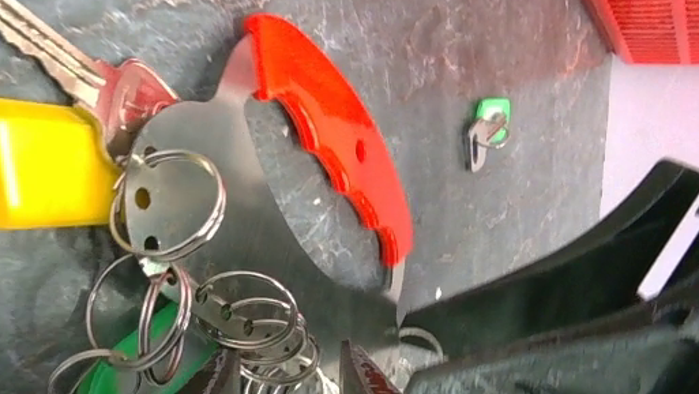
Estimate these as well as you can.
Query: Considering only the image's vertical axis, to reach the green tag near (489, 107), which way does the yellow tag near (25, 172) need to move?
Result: up
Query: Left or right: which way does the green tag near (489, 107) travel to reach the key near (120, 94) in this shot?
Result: left
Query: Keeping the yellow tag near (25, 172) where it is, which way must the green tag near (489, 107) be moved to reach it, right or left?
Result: left
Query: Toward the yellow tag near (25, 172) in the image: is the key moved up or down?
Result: down
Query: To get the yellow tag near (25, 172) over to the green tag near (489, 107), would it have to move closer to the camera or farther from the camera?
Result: farther
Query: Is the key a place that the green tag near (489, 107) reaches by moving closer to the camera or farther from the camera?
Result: closer
